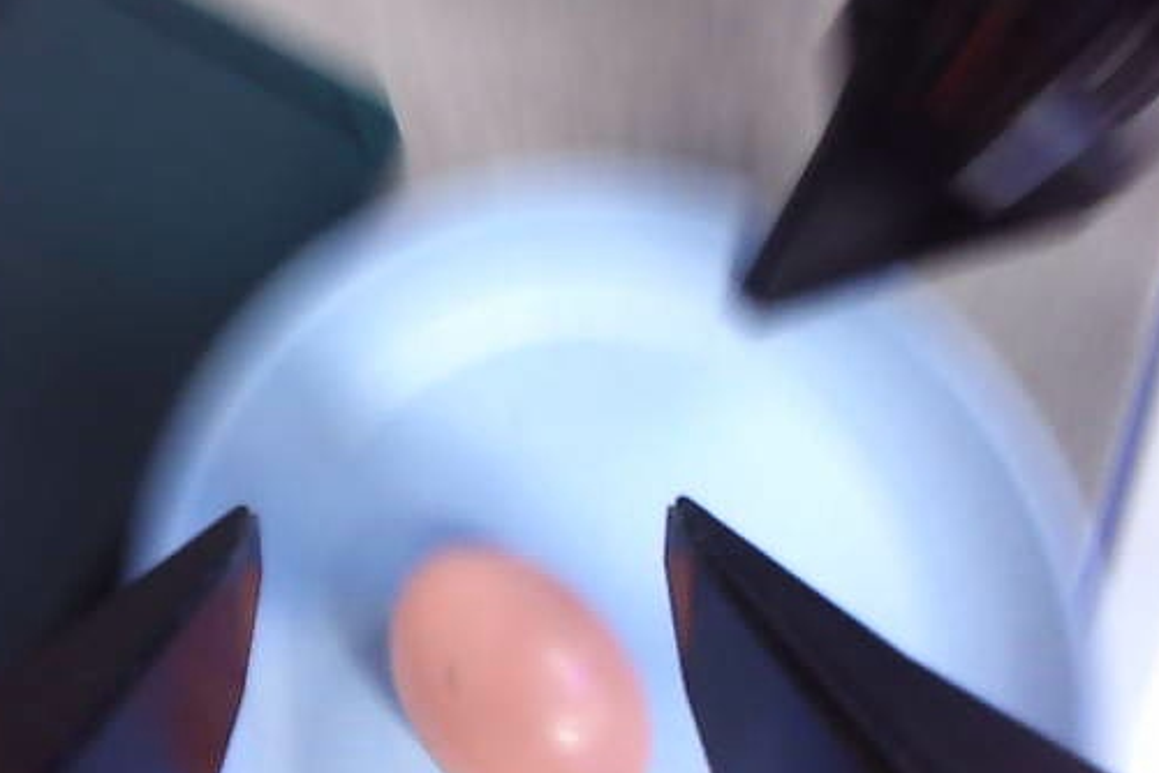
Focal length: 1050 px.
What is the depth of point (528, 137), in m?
0.32
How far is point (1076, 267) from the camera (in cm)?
30.3
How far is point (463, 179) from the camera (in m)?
0.31
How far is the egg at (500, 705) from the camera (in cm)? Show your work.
Actual size ~ 4.4 cm
Edges: (440, 766), (594, 612)
Apparent size = sqrt((594 - 440)**2 + (766 - 612)**2) = 218 px
Depth = focal length * actual size / apparent size = 1050 * 4.4 / 218 = 21.2 cm
